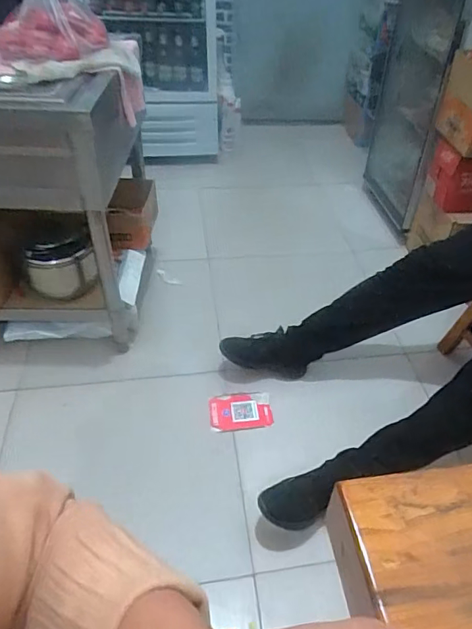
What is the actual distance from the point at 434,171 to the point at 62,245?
135.3 cm

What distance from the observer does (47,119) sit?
1.030 meters

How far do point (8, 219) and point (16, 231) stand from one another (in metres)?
0.036

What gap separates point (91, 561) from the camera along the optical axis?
0.285m

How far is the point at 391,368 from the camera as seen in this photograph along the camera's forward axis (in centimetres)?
167.5

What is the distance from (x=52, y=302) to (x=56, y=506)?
123.0cm

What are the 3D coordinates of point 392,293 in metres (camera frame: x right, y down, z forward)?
(0.443, -0.059, 1.340)

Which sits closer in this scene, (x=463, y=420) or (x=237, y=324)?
(x=463, y=420)

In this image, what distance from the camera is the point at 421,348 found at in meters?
1.657

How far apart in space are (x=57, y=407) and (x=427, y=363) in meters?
1.215

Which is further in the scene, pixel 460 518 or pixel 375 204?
pixel 375 204

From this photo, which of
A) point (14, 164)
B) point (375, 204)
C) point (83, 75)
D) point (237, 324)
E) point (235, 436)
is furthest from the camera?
point (375, 204)

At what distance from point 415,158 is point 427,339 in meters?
0.793

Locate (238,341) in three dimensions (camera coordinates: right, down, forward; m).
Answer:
(0.012, 0.086, 1.528)

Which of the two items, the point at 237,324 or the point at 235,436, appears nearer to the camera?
the point at 235,436

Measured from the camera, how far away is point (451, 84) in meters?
1.718

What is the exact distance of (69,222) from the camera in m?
1.313

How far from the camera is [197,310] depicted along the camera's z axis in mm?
1849

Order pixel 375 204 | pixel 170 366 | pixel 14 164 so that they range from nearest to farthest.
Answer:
1. pixel 14 164
2. pixel 170 366
3. pixel 375 204

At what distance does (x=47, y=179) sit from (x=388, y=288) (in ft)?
3.003

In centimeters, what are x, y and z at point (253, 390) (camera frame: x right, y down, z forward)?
(5.7, 23.8, 151.8)

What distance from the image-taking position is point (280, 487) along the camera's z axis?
120.0 centimetres

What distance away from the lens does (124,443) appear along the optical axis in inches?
54.79
